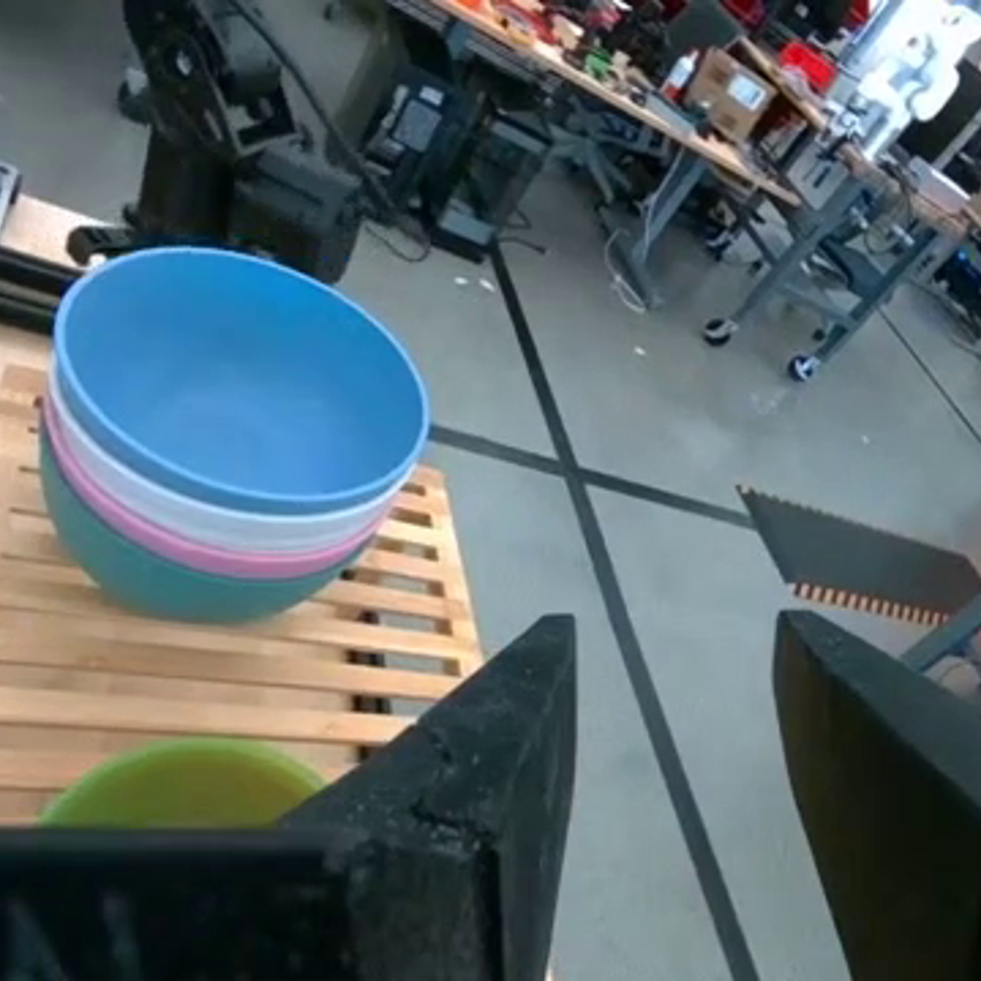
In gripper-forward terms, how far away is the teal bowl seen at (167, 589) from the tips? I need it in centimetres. About 21.8 centimetres.
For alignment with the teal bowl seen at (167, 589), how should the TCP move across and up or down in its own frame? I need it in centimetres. Left: 17.9 centimetres; down: 10.2 centimetres.
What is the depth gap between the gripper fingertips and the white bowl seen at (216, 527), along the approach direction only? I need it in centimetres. About 20.6 centimetres.
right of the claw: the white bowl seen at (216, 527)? No.
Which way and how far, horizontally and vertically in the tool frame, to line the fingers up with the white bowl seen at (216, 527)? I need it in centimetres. Left: 14.9 centimetres; down: 6.9 centimetres.
